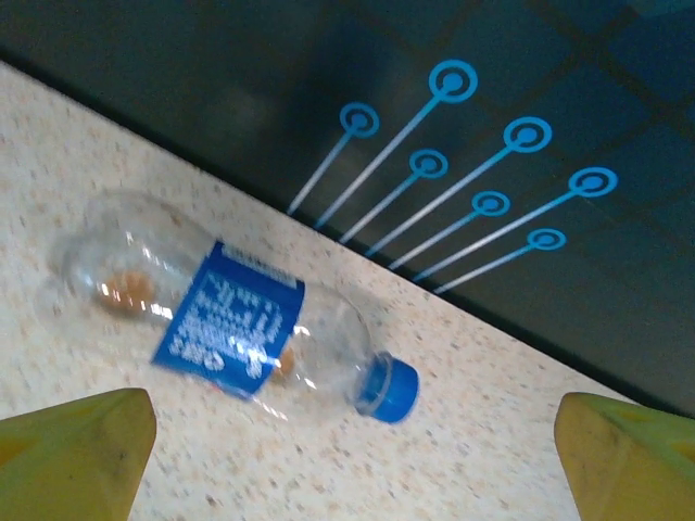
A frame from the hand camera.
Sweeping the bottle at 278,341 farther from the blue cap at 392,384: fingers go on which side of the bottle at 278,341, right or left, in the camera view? right
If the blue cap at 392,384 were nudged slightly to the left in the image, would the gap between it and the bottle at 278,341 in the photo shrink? yes
